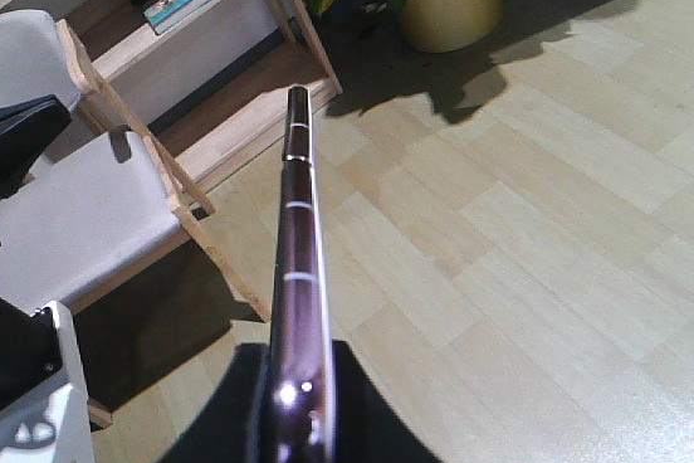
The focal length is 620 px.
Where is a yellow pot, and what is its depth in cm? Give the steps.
Position in the image: (450, 8)
Edges: (399, 18), (501, 11)
Apparent size = √((501 − 399)² + (18 − 11)²) = 102 px
Real size ≈ 27.7 cm
Depth = focal length × real size / apparent size = 620 × 27.7 / 102 = 168.4 cm
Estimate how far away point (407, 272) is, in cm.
141.2
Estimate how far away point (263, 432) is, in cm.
8.4
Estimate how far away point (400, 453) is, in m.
0.079
